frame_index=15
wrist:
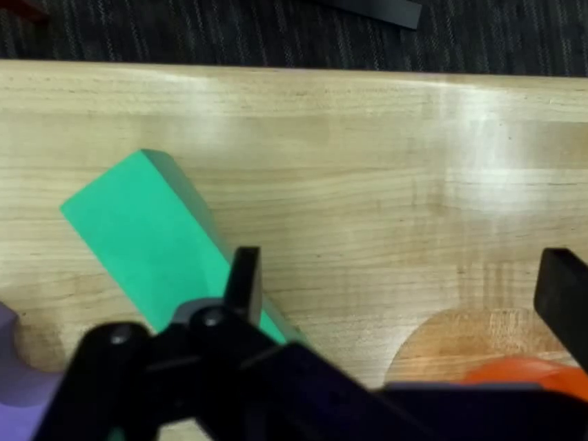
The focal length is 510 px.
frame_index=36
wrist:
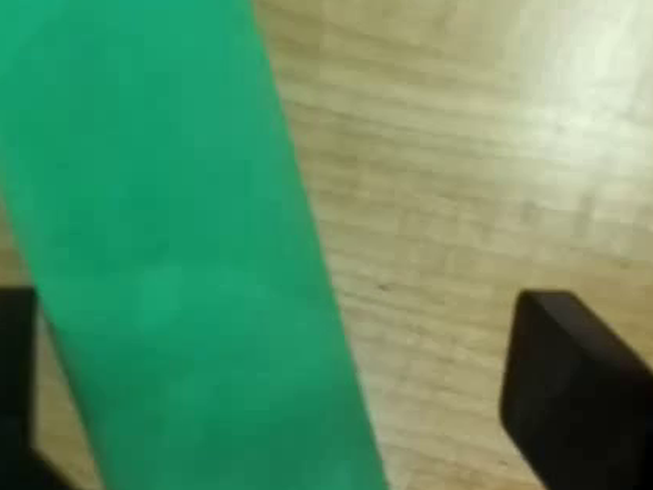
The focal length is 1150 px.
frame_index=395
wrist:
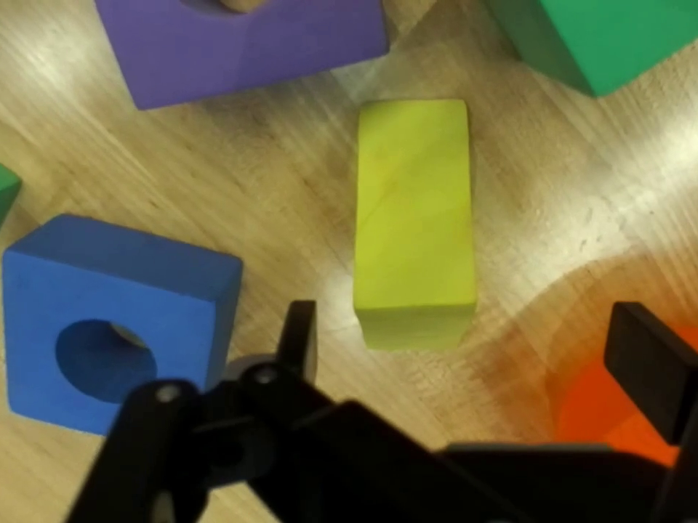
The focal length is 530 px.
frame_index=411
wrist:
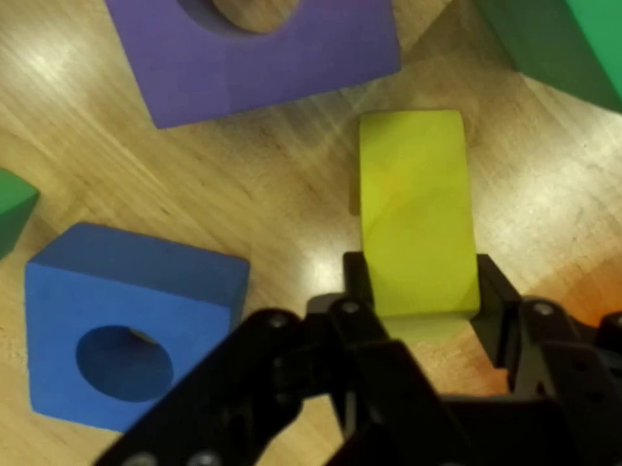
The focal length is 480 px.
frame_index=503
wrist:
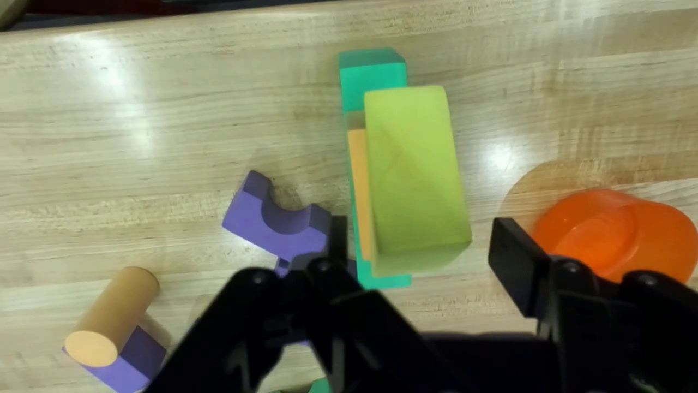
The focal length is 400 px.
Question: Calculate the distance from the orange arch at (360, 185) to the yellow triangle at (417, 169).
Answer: 0.034 m.

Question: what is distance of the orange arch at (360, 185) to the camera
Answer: 0.199 m.

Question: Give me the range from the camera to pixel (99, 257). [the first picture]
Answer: 0.183 m.

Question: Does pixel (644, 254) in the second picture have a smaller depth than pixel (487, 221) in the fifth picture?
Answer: Yep.

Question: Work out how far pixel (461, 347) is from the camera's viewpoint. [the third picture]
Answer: 0.231 m.

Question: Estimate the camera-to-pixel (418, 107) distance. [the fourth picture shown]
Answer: 0.174 m.

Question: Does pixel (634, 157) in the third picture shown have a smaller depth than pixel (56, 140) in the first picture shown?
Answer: Yep.

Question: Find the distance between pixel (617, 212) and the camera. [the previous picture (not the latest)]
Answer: 0.183 m.

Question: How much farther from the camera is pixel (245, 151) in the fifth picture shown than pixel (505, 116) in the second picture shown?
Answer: 0.077 m.

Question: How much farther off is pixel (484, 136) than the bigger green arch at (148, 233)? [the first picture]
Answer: 0.090 m.

